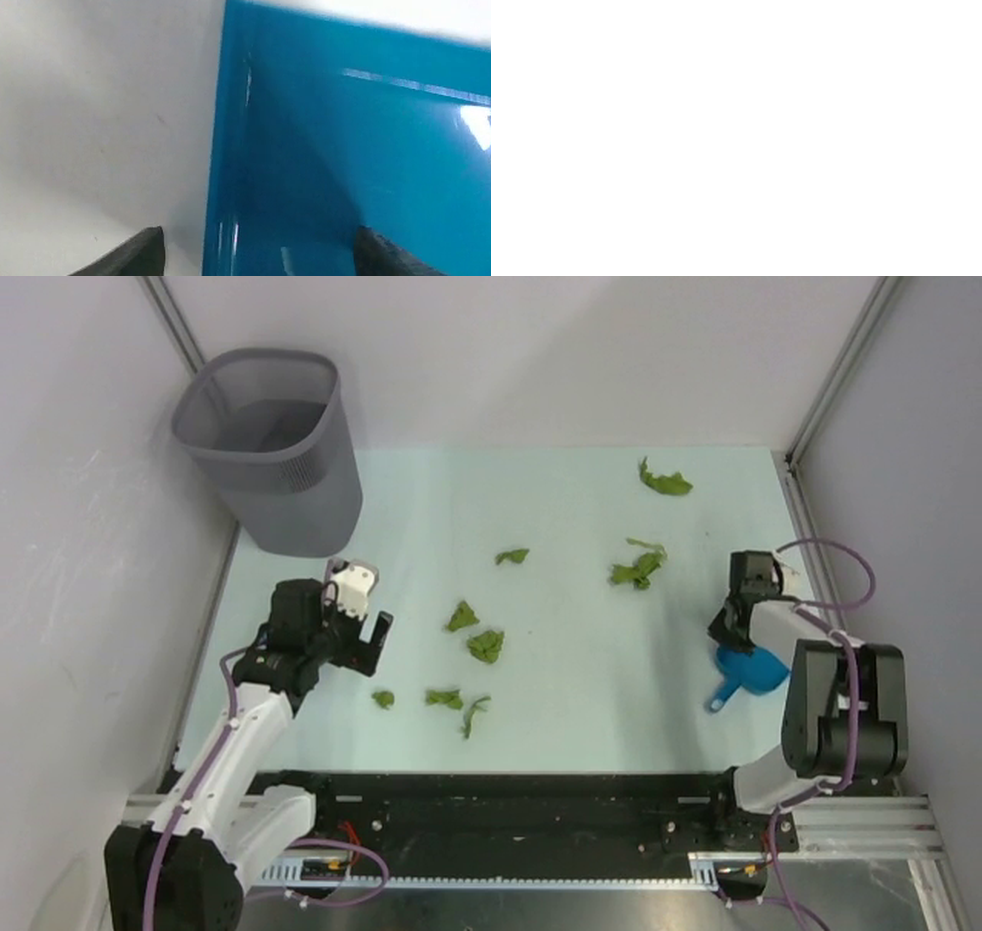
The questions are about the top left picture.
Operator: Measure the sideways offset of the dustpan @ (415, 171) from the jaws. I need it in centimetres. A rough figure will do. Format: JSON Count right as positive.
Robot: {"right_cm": 5}
